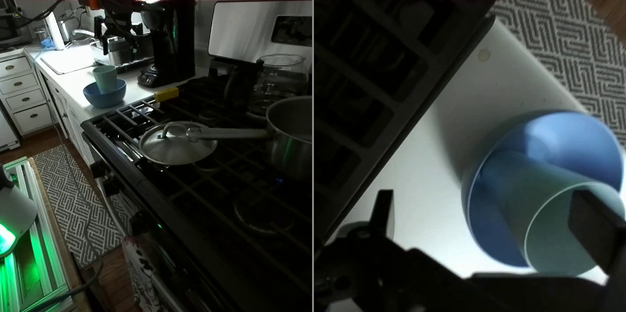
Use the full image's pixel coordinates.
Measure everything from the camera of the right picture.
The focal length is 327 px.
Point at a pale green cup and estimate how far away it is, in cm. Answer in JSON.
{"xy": [517, 187], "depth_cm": 27.8}
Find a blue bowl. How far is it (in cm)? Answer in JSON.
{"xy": [589, 143], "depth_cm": 32.9}
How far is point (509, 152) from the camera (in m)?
0.349
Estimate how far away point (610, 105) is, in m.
1.420
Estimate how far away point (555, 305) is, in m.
0.084
